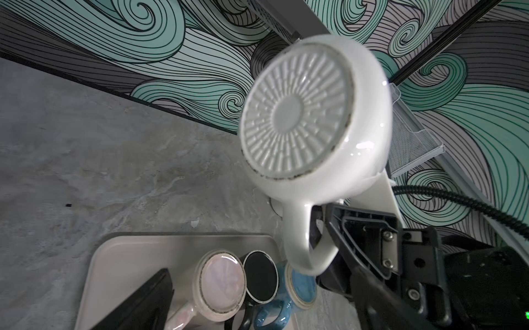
TCP correction for the pale white mug at x=315, y=125 ... 0.028 m right / 0.063 m up.
the handle at x=285, y=313 lateral position vs fingertips ... 0.042 m right.
